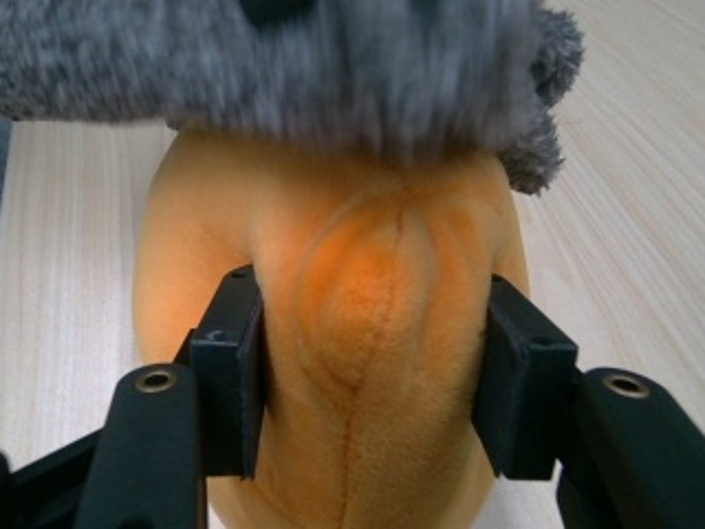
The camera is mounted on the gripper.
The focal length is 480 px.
Q: What is the distance between the camera and the spot at pixel x=76, y=472? I need it in centimeters.
A: about 5.9 centimeters
Q: the depth at the cloth at x=265, y=67? I need it in centimeters.
A: about 7.1 centimeters
Q: Which object lies further away from the lens, the spot at pixel x=582, y=142 or the plush at x=375, y=241?
A: the spot at pixel x=582, y=142
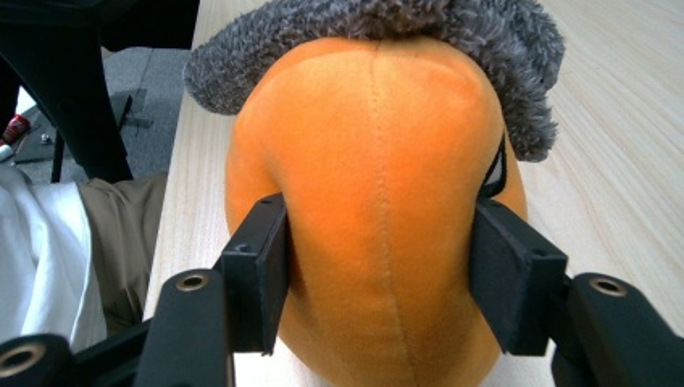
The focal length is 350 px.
Q: What is the distance between the camera and the orange plush at x=375, y=210? I need it in centimeters.
A: about 7.7 centimeters
Q: the depth at the spot at pixel x=155, y=97? I need it in centimeters.
A: about 135.9 centimeters
Q: Which object lies further away from the lens, the spot at pixel x=341, y=71 or the spot at pixel x=79, y=295?
A: the spot at pixel x=79, y=295
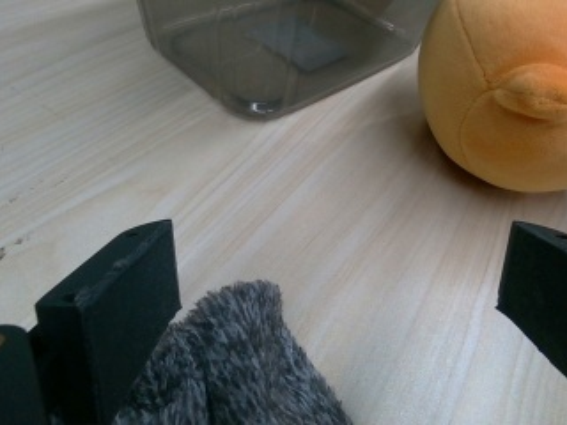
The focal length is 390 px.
Q: What is the distance between the camera and the grey fuzzy cloth at x=231, y=363? I need it in centimeters.
A: about 11.8 centimeters
Q: the depth at the spot at pixel x=417, y=101? I need it in centimeters.
A: about 27.1 centimeters
Q: Which object lies further away from the lens, the spot at pixel x=64, y=247 or the spot at pixel x=126, y=23?
A: the spot at pixel x=126, y=23
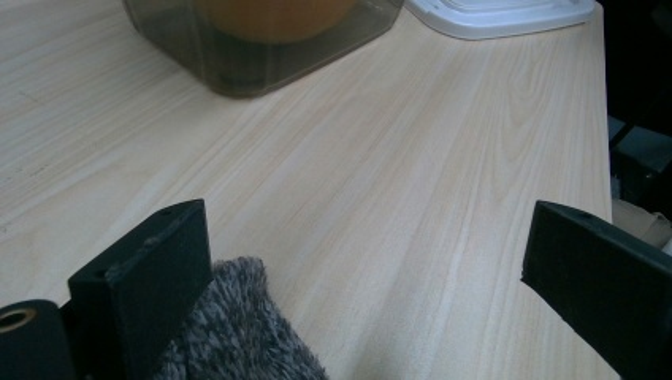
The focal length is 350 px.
Q: What is the distance between the camera and the spot at pixel x=641, y=249? I need it in centimeters.
A: about 5.8 centimeters
Q: the depth at the container at x=240, y=48? I need it in centimeters.
A: about 19.2 centimeters
Q: Which object lies further away from the lens, the cloth at x=230, y=333 or the spot at pixel x=227, y=98?
A: the spot at pixel x=227, y=98
